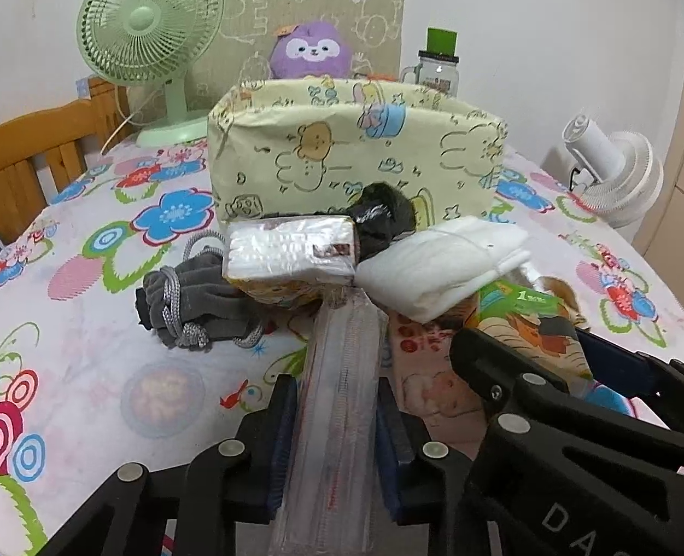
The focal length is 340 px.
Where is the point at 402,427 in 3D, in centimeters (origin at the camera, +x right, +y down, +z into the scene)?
(1.8, 4.3, 8.9)

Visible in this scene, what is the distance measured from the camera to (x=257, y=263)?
0.123m

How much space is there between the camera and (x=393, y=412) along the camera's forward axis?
0.097 m

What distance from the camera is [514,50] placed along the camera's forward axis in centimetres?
57.7

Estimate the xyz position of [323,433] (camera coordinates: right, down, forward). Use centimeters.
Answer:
(-0.5, 4.8, 9.5)

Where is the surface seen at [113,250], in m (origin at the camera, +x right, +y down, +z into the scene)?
(-0.190, -0.026, 0.234)

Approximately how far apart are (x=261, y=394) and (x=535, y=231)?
280 mm

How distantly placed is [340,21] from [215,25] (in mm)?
285

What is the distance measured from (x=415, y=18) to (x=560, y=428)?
0.742 meters

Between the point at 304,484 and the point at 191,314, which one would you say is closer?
the point at 304,484

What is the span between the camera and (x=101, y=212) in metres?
0.284

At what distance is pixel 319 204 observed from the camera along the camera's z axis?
21.9 centimetres

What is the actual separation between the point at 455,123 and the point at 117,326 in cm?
24.7

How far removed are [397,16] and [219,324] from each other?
2.254 feet

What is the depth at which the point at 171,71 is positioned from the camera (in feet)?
1.234

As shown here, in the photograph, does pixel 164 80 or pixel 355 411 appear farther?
pixel 164 80

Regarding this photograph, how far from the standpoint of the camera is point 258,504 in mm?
62

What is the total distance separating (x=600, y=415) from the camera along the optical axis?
2.20 inches

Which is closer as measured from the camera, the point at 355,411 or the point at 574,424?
the point at 574,424

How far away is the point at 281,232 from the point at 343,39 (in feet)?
2.044

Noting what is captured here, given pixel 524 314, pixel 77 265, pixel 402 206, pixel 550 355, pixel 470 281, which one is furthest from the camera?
pixel 77 265

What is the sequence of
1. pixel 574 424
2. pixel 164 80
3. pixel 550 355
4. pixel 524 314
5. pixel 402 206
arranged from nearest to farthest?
pixel 574 424 < pixel 550 355 < pixel 524 314 < pixel 402 206 < pixel 164 80

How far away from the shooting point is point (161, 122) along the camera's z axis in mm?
499
